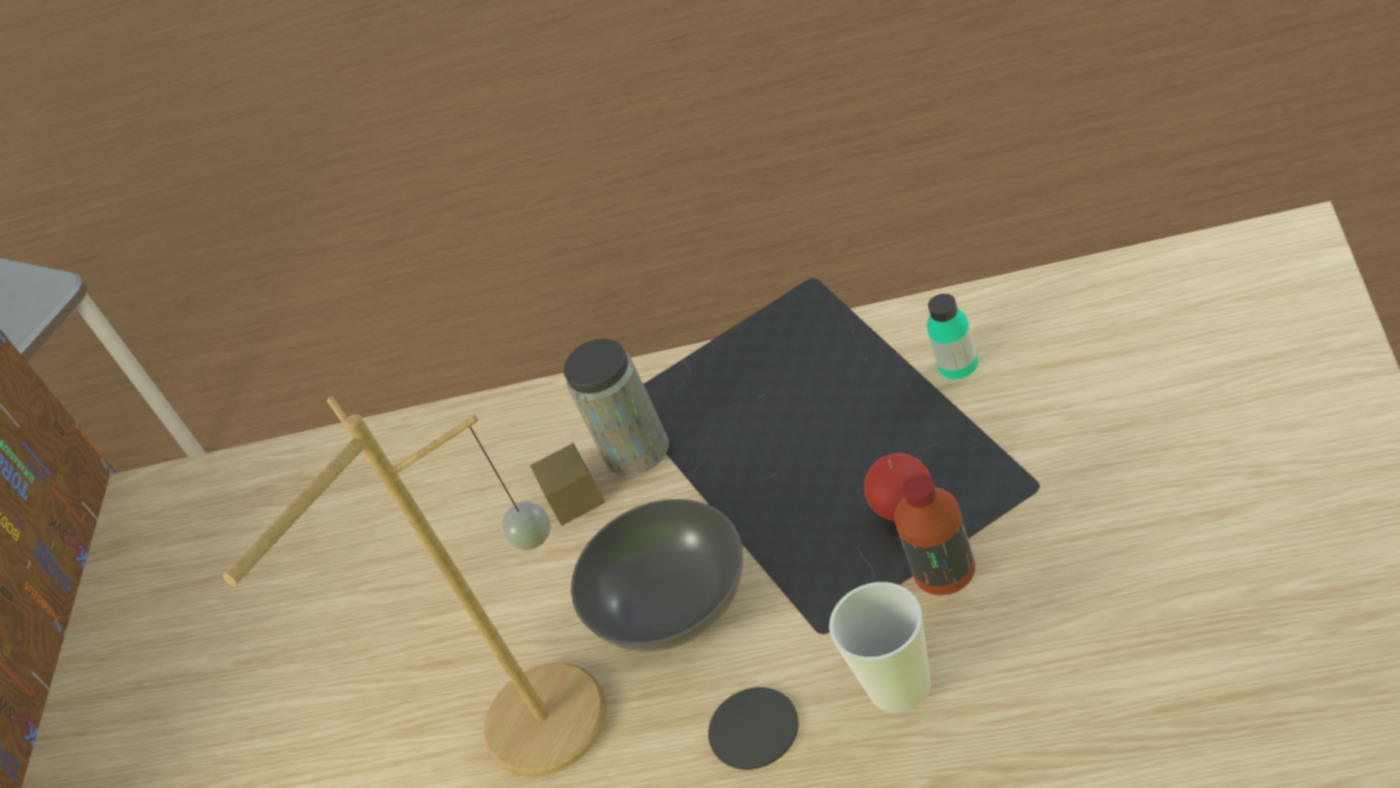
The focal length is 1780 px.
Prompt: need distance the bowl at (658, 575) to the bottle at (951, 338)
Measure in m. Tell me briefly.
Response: As the crow flies, the bowl at (658, 575) to the bottle at (951, 338) is 0.40 meters.

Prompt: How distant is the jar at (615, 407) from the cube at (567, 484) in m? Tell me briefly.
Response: The distance of the cube at (567, 484) from the jar at (615, 407) is about 0.10 meters.

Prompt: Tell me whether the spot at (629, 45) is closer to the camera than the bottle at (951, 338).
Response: no

